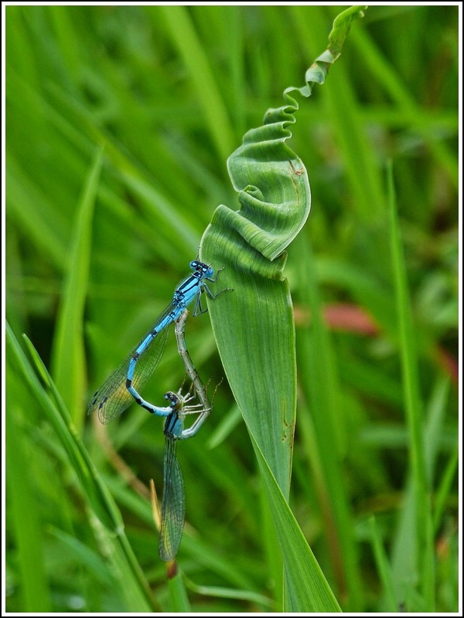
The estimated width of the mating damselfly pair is two centimetres.
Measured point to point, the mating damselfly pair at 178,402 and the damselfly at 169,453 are one centimetre apart.
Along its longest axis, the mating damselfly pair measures five centimetres.
